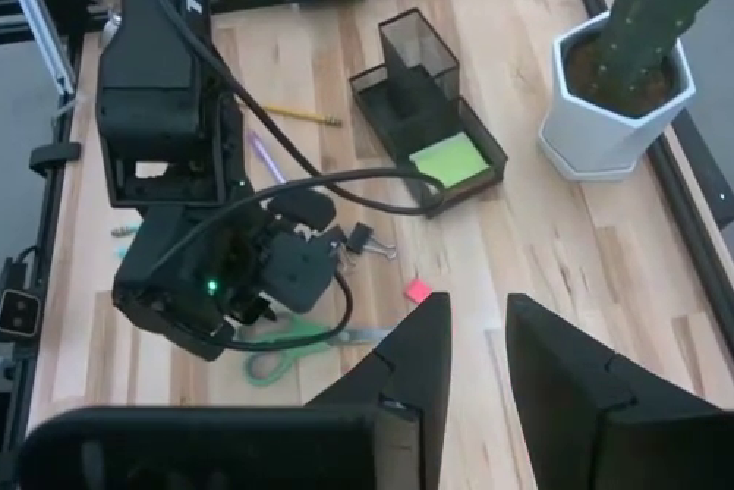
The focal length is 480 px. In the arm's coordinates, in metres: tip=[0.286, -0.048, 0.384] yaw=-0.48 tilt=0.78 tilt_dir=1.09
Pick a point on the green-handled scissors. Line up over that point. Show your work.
Green-handled scissors: pixel (264, 373)
Going straight down, the gripper lands at: (441, 411)
Offset right in the image ~ -0.185 m
Offset up in the image ~ 0.037 m
Image right, in the arm's axes = (cos(yaw), sin(yaw)) = (cos(-0.48), sin(-0.48)) = (0.887, -0.462)
Image up, in the arm's axes = (-sin(yaw), cos(yaw)) = (0.462, 0.887)
Move = offset right * image right + offset up * image up = -0.185 * (0.887, -0.462) + 0.037 * (0.462, 0.887) = (-0.147, 0.118) m
Goal = tip + move = (0.286, -0.048) + (-0.147, 0.118) = (0.139, 0.070) m
Length of the move = sqrt((-0.147)**2 + 0.118**2) = 0.189 m
Already lined up (within 0.02 m)? 0.189 >= 0.02, so no
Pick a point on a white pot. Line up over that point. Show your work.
White pot: pixel (594, 140)
Going straight down, the gripper lands at: (441, 411)
Offset right in the image ~ 0.156 m
Offset up in the image ~ 0.257 m
Image right, in the arm's axes = (cos(yaw), sin(yaw)) = (cos(-0.48), sin(-0.48)) = (0.887, -0.462)
Image up, in the arm's axes = (-sin(yaw), cos(yaw)) = (0.462, 0.887)
Move = offset right * image right + offset up * image up = 0.156 * (0.887, -0.462) + 0.257 * (0.462, 0.887) = (0.257, 0.156) m
Goal = tip + move = (0.286, -0.048) + (0.257, 0.156) = (0.543, 0.108) m
Length of the move = sqrt(0.257**2 + 0.156**2) = 0.301 m
Already lined up (within 0.02 m)? 0.301 >= 0.02, so no
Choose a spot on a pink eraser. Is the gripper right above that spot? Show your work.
Pink eraser: pixel (418, 282)
Going straight down, the gripper lands at: (441, 411)
Offset right in the image ~ -0.026 m
Offset up in the image ~ 0.134 m
Image right, in the arm's axes = (cos(yaw), sin(yaw)) = (cos(-0.48), sin(-0.48)) = (0.887, -0.462)
Image up, in the arm's axes = (-sin(yaw), cos(yaw)) = (0.462, 0.887)
Move = offset right * image right + offset up * image up = -0.026 * (0.887, -0.462) + 0.134 * (0.462, 0.887) = (0.039, 0.131) m
Goal = tip + move = (0.286, -0.048) + (0.039, 0.131) = (0.325, 0.083) m
Length of the move = sqrt(0.039**2 + 0.131**2) = 0.137 m
Lined up (within 0.02 m)? 0.137 >= 0.02, so no
